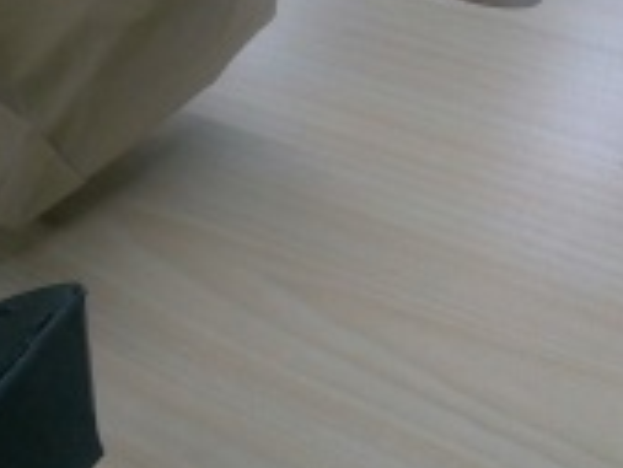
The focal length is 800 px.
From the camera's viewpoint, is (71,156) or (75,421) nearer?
(75,421)

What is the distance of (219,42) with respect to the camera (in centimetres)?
22.2

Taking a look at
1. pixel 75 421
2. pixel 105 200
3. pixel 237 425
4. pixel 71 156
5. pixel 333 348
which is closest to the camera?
pixel 75 421

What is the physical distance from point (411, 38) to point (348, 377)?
0.207 m

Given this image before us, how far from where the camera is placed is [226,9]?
21.7cm

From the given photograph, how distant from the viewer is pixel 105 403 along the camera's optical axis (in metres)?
0.165

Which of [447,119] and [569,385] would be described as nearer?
[569,385]

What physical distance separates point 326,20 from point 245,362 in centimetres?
21.7

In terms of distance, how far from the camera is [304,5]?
0.368 m

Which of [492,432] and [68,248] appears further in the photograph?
[68,248]

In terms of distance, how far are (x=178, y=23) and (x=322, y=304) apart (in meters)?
0.081

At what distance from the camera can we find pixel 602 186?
0.255 m

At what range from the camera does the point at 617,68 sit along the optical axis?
0.337m

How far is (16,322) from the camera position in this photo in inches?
3.37

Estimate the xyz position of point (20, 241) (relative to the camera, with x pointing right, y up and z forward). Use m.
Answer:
(-0.076, -0.002, 0.209)

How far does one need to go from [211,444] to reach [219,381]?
1.7 centimetres

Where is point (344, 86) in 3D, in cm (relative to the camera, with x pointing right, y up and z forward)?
(1.2, 5.4, 30.1)

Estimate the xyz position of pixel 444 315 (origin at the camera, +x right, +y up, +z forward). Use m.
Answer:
(0.033, -0.020, 0.197)

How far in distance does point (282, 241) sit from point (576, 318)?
79 millimetres

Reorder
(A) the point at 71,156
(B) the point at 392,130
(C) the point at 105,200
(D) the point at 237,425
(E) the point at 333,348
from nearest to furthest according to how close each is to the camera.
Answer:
(D) the point at 237,425 → (E) the point at 333,348 → (A) the point at 71,156 → (C) the point at 105,200 → (B) the point at 392,130

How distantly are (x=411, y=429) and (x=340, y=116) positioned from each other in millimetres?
141

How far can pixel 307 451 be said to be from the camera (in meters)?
0.159

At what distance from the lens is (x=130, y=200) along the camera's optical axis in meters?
0.227
